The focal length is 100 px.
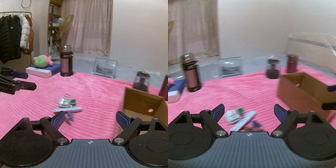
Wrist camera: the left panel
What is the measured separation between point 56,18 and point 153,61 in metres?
2.42

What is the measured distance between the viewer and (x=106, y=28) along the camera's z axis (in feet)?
5.95

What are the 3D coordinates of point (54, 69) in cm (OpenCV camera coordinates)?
(-28.9, -14.3, 90.9)

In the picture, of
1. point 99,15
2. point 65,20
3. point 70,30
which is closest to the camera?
point 65,20

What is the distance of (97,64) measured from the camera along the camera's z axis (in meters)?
0.93

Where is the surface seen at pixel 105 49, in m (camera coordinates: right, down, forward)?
(0.458, -0.772, 2.018)

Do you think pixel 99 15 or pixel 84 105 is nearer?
pixel 84 105

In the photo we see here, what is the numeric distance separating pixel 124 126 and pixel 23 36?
4.863ft

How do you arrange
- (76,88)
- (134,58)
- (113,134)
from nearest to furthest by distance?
(113,134) → (76,88) → (134,58)

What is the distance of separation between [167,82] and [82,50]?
2.01m

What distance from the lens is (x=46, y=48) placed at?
200.0 cm

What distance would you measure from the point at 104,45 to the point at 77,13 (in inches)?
42.94

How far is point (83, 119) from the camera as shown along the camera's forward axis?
42.7 centimetres

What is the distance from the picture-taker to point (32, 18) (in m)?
1.38

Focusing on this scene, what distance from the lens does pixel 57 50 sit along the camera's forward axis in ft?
7.48

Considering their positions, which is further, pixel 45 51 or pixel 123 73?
pixel 45 51

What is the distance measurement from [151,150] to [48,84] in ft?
2.55

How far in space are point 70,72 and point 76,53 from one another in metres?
1.50

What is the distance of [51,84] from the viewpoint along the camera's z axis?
743 millimetres

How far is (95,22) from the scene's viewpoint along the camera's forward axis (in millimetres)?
1866

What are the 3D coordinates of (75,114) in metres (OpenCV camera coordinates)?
(-0.041, 0.150, 0.454)

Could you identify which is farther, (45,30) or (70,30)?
(70,30)

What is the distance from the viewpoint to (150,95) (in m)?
0.37
